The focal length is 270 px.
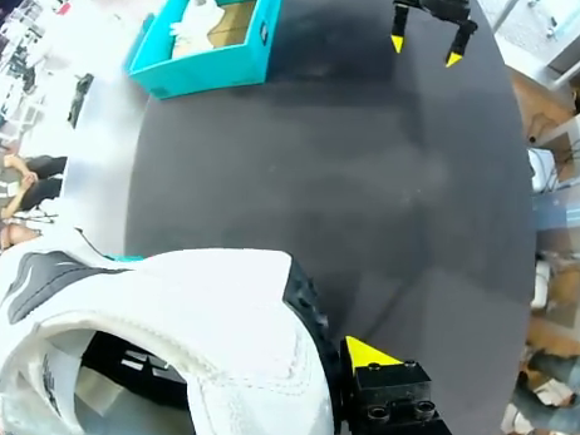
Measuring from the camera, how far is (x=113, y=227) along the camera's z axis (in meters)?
1.135

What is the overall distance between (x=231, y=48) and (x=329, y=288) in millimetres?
499

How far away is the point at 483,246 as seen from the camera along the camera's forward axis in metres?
0.438

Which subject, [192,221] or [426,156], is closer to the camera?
[426,156]

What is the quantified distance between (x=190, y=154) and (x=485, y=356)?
31.58 inches

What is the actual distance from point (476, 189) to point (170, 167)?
67.7 centimetres

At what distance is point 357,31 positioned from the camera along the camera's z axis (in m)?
0.541

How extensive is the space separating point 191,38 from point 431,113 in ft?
1.959

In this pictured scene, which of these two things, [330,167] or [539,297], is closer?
[330,167]

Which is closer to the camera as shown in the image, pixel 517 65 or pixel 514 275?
pixel 514 275

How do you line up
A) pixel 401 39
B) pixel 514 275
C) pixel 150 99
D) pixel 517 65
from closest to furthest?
1. pixel 401 39
2. pixel 514 275
3. pixel 150 99
4. pixel 517 65

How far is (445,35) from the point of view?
0.505 meters

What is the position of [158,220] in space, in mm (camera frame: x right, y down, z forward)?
(-301, 1, 556)

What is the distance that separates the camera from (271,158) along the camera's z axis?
1.734 ft

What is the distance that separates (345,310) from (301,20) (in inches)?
28.23

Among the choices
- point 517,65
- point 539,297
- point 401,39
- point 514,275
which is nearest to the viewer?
point 401,39

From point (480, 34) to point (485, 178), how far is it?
48.7 centimetres

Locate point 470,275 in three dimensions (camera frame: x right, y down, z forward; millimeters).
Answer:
(361, 113, 437)

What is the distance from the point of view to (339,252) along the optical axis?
486 millimetres

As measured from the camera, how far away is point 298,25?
1.863 ft

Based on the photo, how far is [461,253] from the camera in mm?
446

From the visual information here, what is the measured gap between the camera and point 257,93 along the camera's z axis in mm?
554

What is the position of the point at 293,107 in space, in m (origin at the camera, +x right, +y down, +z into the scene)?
(0.002, -0.237, 0.536)
